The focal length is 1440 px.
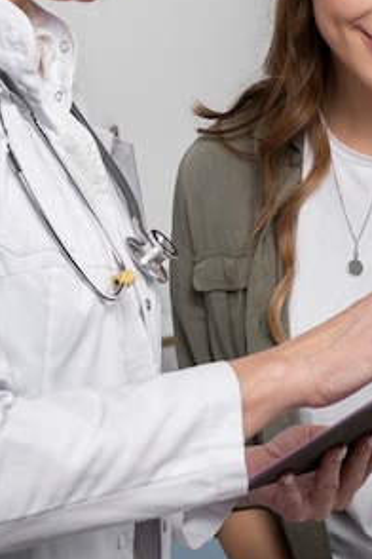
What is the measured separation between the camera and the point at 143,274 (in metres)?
1.33

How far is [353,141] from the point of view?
165 centimetres

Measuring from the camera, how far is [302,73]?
1.67m

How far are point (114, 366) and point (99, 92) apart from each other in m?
2.36

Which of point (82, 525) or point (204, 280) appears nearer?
point (82, 525)

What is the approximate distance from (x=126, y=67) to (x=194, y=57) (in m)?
0.22

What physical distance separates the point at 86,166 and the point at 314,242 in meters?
0.39

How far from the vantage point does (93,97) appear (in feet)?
11.5

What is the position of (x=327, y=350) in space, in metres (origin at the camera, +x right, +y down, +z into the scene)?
(0.11, 0.05, 1.10)

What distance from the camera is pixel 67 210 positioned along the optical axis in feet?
3.96

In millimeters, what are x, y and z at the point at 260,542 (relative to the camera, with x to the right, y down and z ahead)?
(85, 297, 1646)

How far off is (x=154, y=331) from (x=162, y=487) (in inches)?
12.2

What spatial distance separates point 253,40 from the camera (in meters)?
3.76

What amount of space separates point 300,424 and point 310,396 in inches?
14.8

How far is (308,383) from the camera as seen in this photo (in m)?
1.09

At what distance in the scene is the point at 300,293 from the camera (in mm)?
1626

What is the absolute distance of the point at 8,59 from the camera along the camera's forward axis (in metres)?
1.19

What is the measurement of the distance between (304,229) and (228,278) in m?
0.10

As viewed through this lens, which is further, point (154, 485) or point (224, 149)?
point (224, 149)

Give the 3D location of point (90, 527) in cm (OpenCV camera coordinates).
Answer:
(-7, 18, 107)

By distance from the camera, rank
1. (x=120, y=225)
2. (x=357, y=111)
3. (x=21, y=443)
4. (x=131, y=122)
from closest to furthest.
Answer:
(x=21, y=443), (x=120, y=225), (x=357, y=111), (x=131, y=122)

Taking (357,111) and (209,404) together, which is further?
(357,111)

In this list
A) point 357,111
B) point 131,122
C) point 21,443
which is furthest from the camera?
point 131,122
